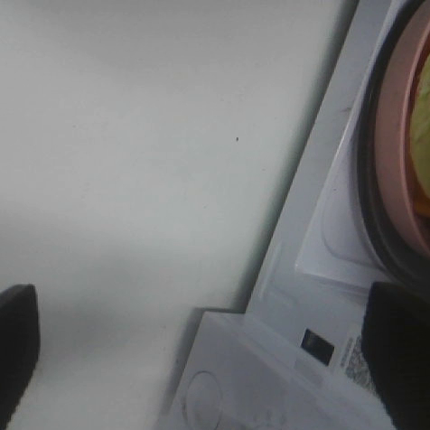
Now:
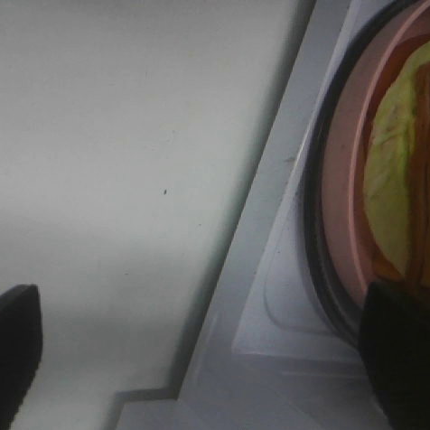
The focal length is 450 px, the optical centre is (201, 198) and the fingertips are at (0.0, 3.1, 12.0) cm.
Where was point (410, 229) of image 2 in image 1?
out of view
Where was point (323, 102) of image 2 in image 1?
[377, 59]
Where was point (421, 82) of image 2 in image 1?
out of view
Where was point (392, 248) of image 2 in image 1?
out of view
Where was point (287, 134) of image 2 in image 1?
[343, 88]
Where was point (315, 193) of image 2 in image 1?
[368, 139]
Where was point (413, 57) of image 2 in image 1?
out of view
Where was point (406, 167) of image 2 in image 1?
out of view
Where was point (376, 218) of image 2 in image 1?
[419, 159]
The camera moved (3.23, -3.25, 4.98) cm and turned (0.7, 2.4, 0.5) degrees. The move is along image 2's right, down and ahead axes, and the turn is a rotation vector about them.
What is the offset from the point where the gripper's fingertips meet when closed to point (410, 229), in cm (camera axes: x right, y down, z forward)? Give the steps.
Same point in image 1: out of view, so can't triangulate
Depth by eye ≈ 26.0 cm
Right of the camera ≈ 11.9 cm
Down from the camera ≈ 1.7 cm
Offset = (right, down, depth) - fingertips = (11.9, 1.7, 26.0) - (0.0, 3.1, 12.0) = (11.9, -1.4, 14.0) cm
Would the fingertips close on that exact spot? no
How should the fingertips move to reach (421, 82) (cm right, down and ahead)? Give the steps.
Same point in image 1: out of view, so can't triangulate
Depth by eye ≈ 24.8 cm
Right of the camera ≈ 12.0 cm
Down from the camera ≈ -6.3 cm
Offset = (right, down, depth) - fingertips = (12.0, -6.3, 24.8) - (0.0, 3.1, 12.0) = (12.0, -9.4, 12.8) cm
Would the fingertips close on that exact spot? no
